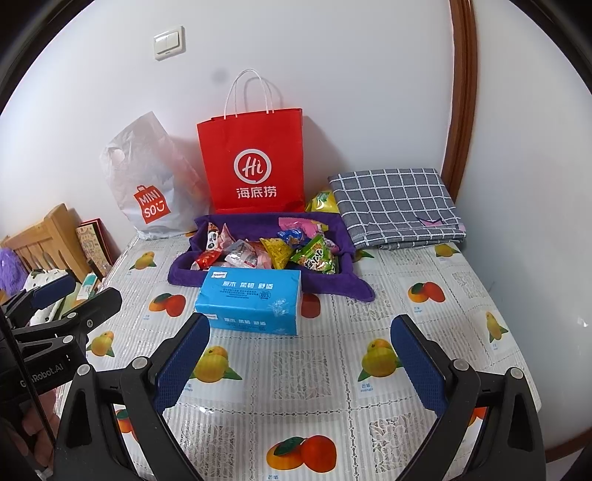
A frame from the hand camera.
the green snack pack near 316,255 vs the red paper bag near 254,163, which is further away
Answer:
Between the green snack pack near 316,255 and the red paper bag near 254,163, the object deeper in the scene is the red paper bag.
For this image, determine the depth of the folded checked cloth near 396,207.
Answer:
The estimated depth of the folded checked cloth near 396,207 from the camera is 53.5 cm.
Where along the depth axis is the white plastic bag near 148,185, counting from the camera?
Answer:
The white plastic bag near 148,185 appears at a camera distance of 42.9 cm.
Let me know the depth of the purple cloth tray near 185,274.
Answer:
In this image, the depth of the purple cloth tray near 185,274 is roughly 39.4 cm.
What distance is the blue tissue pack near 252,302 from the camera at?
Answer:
Seen from the camera, the blue tissue pack near 252,302 lies at a depth of 31.0 cm.
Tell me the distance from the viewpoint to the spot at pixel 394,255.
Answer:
The picture puts the spot at pixel 394,255 at a depth of 46.9 cm.
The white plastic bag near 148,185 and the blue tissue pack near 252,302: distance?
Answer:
The real-world distance between the white plastic bag near 148,185 and the blue tissue pack near 252,302 is approximately 38.3 cm.
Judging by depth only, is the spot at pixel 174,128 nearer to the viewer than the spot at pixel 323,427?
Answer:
No
